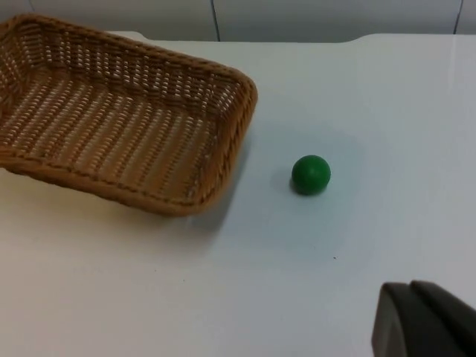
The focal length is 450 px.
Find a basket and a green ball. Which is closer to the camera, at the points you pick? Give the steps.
Basket: at (136, 124), depth ≈ 59.1 cm
Green ball: at (311, 170), depth ≈ 49.6 cm
Depths: 49.6 < 59.1
Closer to the camera: green ball
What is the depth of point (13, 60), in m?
0.570
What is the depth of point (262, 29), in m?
0.811
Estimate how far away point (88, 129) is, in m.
0.577
